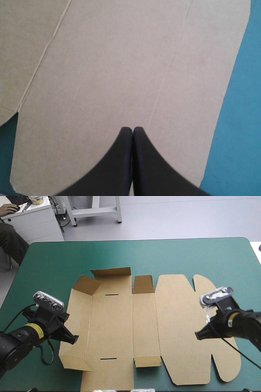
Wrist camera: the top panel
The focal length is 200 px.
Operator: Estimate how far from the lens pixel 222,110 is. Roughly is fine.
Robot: Looks like 32 centimeters.
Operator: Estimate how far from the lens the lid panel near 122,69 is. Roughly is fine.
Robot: Looks like 32 centimeters.
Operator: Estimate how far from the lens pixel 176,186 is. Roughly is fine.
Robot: Looks like 6 centimeters.
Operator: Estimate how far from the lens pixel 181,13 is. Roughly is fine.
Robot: Looks like 34 centimeters.
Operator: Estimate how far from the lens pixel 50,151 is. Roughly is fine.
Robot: Looks like 29 centimeters.
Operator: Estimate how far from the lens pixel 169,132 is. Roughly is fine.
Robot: Looks like 31 centimeters.
